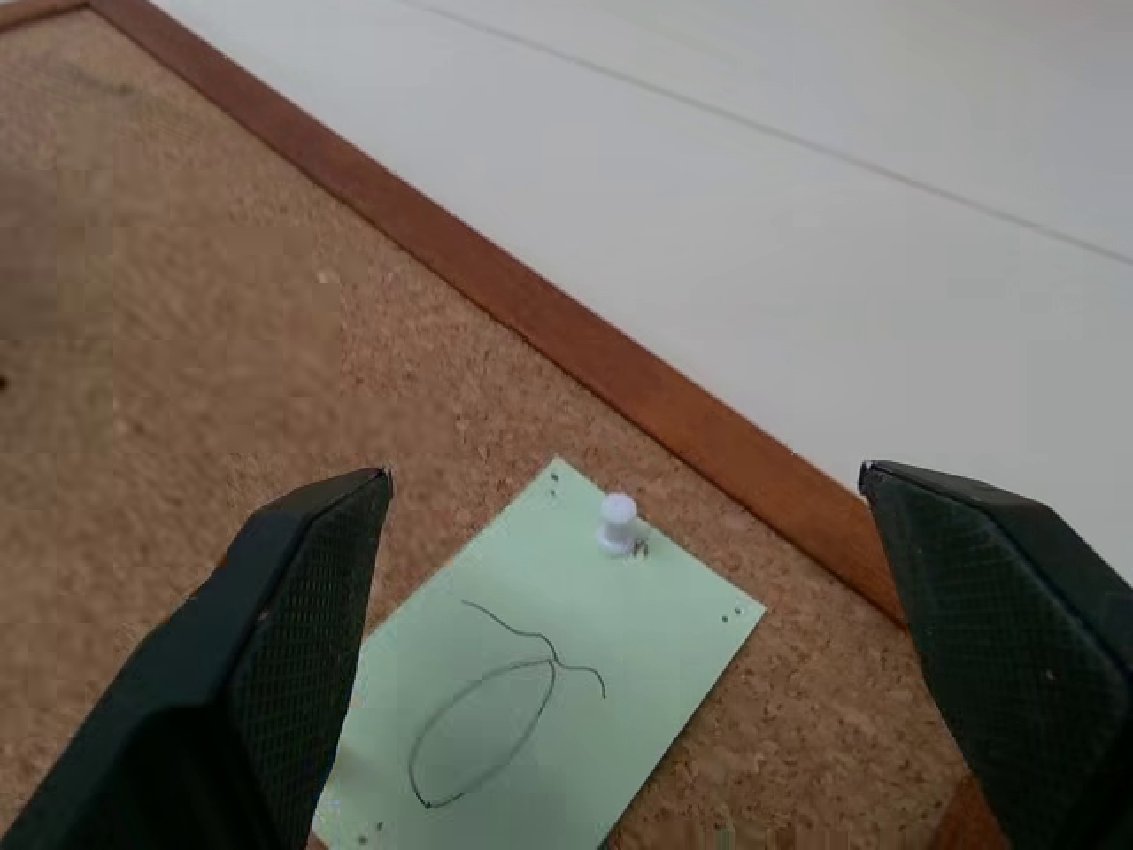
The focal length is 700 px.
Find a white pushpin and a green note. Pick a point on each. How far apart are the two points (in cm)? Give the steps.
White pushpin: pixel (620, 509), depth ≈ 12.5 cm
Green note: pixel (524, 691), depth ≈ 11.6 cm
Offset across the image ≈ 3.4 cm
Depth offset = 12.5 − 11.6 = 0.9 cm
Straight-line distance = √(offset across the image² + depth offset²) = √(3.4² + 0.9²) = 3.5 cm
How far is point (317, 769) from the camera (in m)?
0.073
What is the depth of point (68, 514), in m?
0.133
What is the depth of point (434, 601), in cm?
12.5
